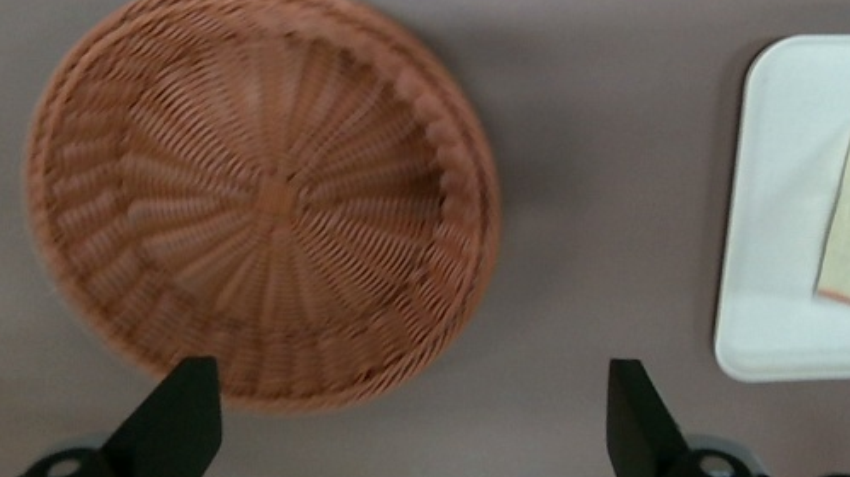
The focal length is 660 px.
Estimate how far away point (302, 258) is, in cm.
47.0
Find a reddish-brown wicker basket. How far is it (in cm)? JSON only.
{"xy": [261, 189], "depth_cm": 45.4}
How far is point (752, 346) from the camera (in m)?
0.512
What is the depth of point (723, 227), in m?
0.482
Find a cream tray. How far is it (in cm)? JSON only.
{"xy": [779, 252], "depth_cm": 48.7}
